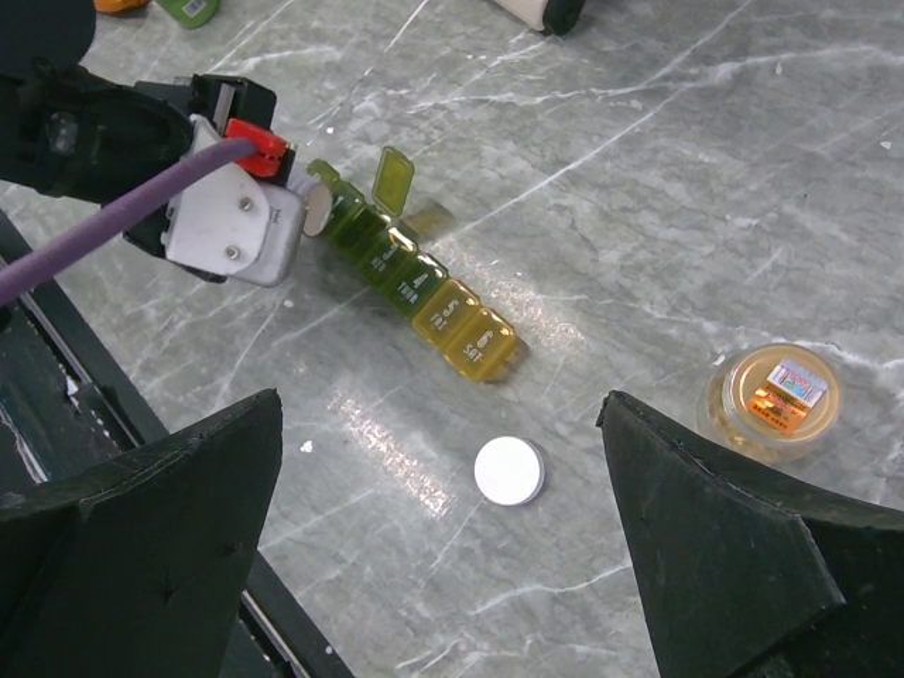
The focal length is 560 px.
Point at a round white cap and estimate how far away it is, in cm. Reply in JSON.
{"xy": [509, 471], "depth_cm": 31.9}
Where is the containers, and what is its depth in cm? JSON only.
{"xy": [413, 276], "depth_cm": 35.2}
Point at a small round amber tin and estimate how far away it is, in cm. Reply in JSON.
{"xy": [774, 396], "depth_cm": 21.1}
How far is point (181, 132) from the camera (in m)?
0.26
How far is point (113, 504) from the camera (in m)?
0.08
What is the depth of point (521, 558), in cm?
31.5
